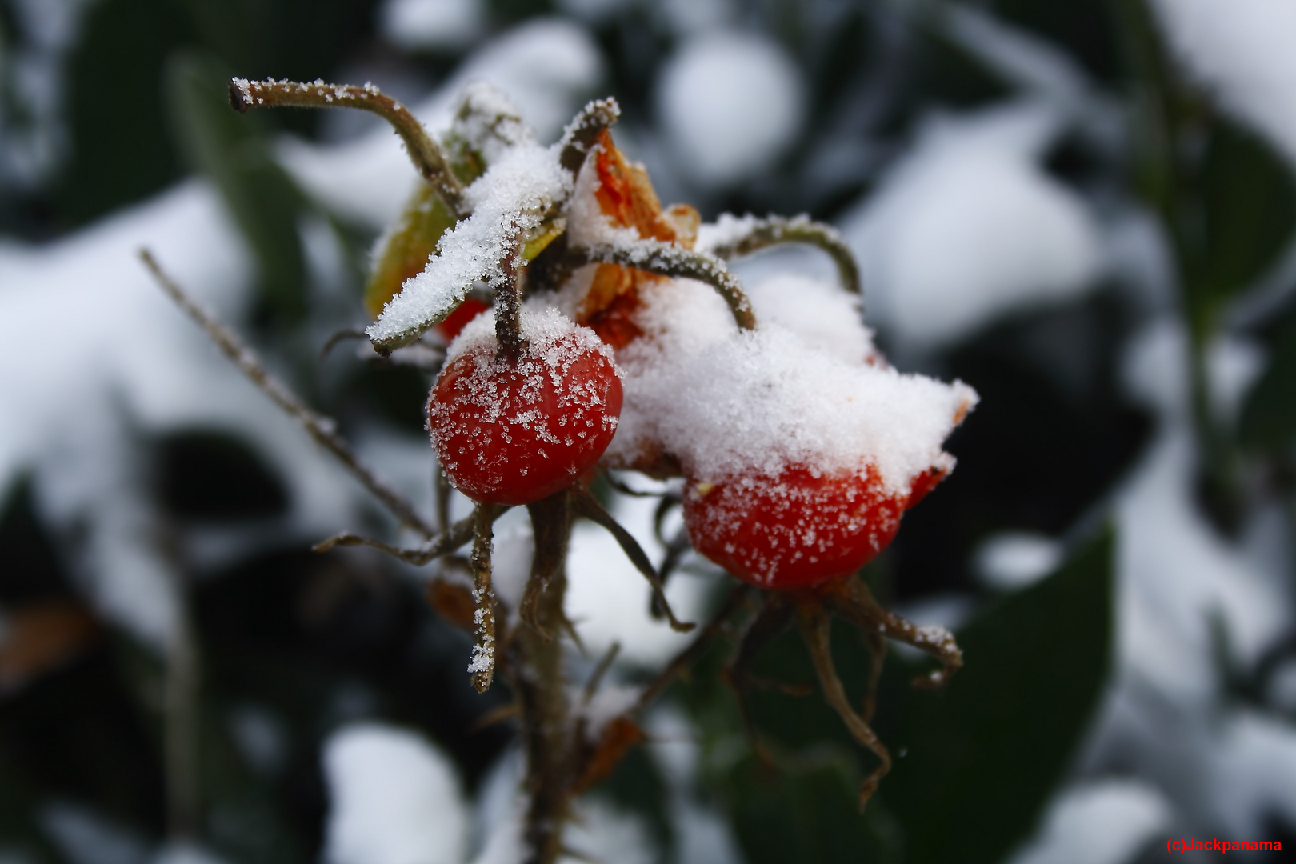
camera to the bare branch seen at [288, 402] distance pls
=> Roughly 11.5 cm.
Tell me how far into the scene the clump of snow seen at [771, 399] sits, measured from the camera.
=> Roughly 10.4 cm.
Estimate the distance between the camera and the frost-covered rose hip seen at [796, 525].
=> Roughly 10.2 cm.
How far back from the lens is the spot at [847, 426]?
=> Roughly 10.5 cm.
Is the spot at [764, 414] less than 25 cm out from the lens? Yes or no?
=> Yes.
